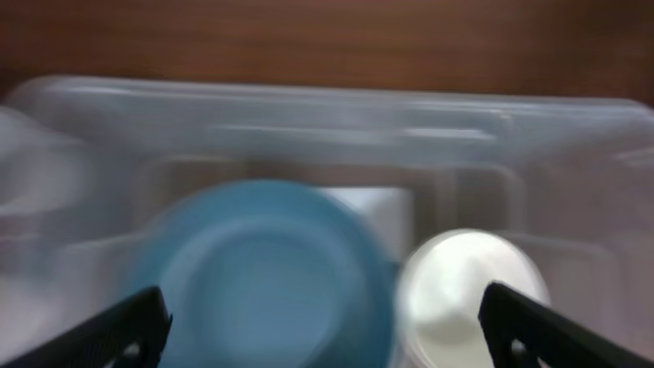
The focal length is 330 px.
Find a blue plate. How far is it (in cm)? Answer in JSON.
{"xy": [264, 262], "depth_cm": 27.9}
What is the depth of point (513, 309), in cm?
8.0
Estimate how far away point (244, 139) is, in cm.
26.5
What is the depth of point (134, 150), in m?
0.291
